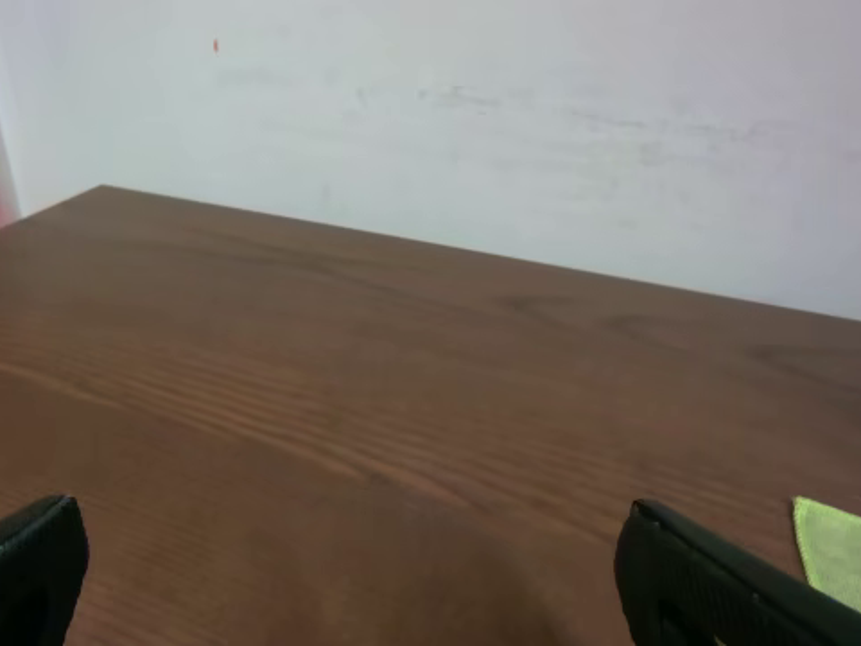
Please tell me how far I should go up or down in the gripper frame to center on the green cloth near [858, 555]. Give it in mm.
down: 170

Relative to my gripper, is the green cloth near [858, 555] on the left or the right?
right

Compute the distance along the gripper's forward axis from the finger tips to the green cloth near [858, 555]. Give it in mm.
148

